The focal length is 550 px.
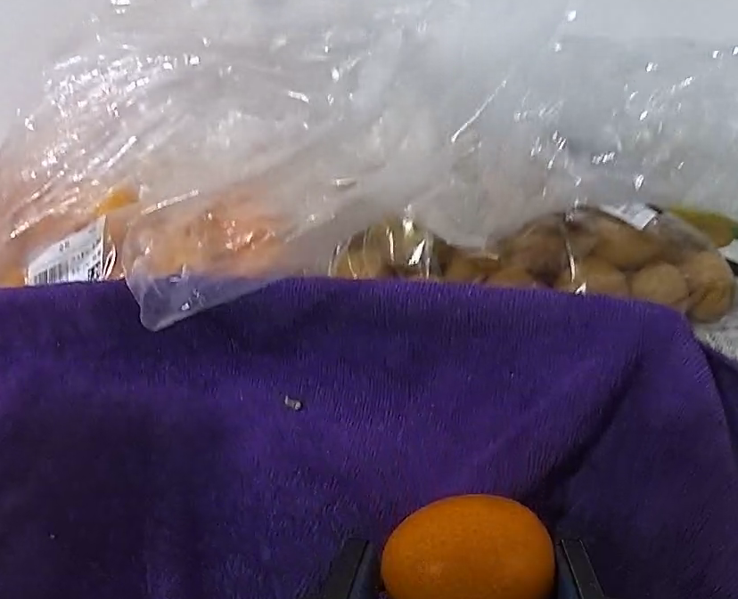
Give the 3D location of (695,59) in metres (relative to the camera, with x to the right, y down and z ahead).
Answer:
(0.086, -0.074, 0.125)

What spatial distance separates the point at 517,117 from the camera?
14.7 cm

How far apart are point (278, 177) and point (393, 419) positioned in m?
0.09

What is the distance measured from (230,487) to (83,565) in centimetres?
5.5

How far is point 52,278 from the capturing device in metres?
0.21

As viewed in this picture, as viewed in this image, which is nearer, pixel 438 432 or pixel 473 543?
pixel 473 543

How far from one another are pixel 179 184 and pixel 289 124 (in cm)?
4.9

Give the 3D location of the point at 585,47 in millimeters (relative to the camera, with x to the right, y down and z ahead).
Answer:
(59, -78, 142)

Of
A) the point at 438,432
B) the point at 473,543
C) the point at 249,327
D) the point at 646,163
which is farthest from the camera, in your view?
the point at 249,327

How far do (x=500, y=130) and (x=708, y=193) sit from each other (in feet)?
0.20

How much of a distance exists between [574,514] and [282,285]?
0.351 ft

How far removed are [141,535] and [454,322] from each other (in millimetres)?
111

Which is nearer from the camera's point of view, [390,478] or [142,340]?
[390,478]

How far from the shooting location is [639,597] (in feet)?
0.32

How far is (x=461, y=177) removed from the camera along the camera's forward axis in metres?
0.16

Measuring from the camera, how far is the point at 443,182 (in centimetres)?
16.0

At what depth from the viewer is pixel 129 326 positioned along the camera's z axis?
0.18m

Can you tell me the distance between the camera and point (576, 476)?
0.430 feet

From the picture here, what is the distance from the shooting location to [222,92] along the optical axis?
20.9 centimetres

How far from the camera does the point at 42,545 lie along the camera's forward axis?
0.469 feet

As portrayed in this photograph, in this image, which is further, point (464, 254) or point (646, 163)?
point (464, 254)

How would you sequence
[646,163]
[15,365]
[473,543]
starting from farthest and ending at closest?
[15,365], [646,163], [473,543]

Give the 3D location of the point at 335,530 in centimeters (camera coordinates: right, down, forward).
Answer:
(-1.0, 5.9, 13.2)
